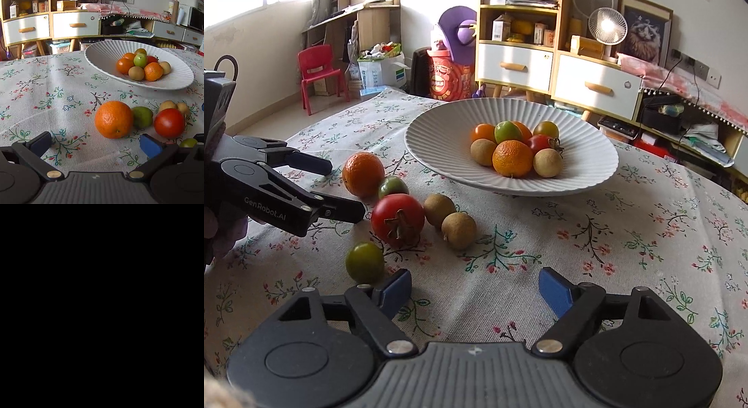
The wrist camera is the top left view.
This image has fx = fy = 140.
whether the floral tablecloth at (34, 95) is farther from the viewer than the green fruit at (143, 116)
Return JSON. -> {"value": true}
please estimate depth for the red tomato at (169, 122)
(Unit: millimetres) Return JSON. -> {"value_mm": 142}
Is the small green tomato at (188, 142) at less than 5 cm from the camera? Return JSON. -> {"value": false}
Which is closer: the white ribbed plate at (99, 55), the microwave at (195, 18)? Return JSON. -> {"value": "white ribbed plate"}
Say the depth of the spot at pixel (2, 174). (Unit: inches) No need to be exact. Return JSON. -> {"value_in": 2}
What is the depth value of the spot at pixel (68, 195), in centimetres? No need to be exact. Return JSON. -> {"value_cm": 4}
